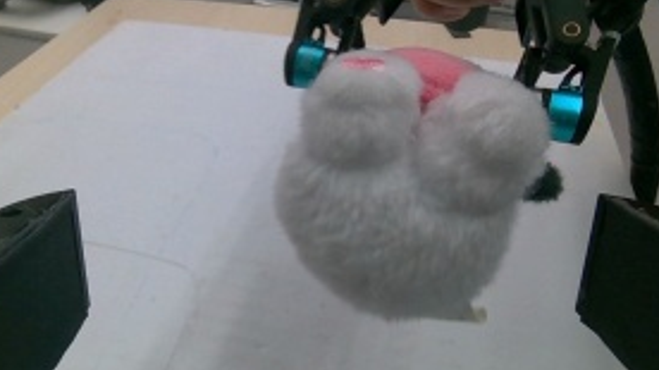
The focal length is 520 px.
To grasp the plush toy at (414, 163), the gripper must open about 4.4 cm.
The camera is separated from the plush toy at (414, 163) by 9.5 cm.
